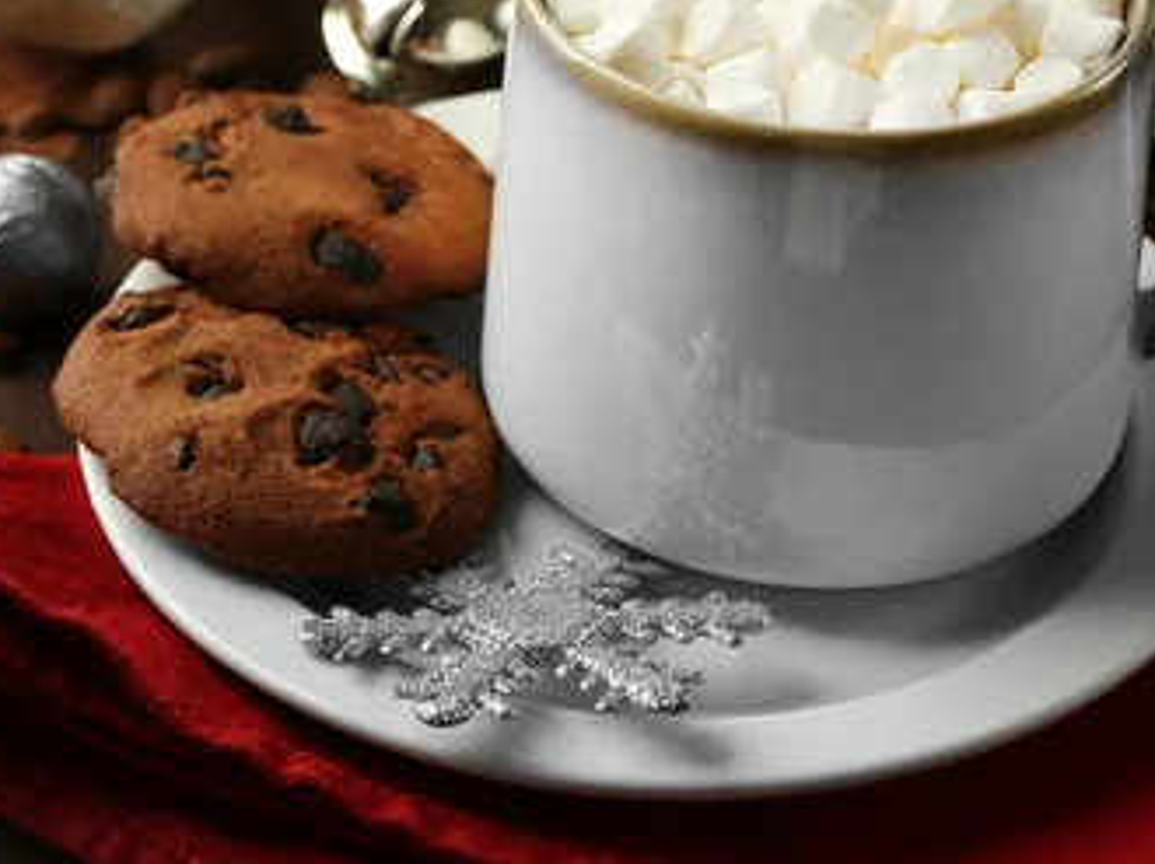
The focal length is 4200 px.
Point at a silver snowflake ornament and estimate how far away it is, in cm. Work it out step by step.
Position in the image: (540, 634)
Opposite edges: (302, 645), (768, 624)
Size in pixels = sqrt((768 - 302)^2 + (645 - 624)^2) = 466 px
True size: about 6.2 cm
Distance = focal length * true size / size in pixels = 4200 * 6.2 / 466 = 55.9 cm
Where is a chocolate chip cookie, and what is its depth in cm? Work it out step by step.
Position in the image: (285, 435)
Opposite edges: (61, 372), (495, 494)
Size in pixels = sqrt((495 - 61)^2 + (494 - 372)^2) = 451 px
True size: about 6.3 cm
Distance = focal length * true size / size in pixels = 4200 * 6.3 / 451 = 58.7 cm
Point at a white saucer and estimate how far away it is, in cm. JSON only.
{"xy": [817, 641], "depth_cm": 57.5}
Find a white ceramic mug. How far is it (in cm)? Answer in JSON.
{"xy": [855, 274], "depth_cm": 55.4}
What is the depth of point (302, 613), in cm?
57.3
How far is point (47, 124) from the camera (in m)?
0.738
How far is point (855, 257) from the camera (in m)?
0.553
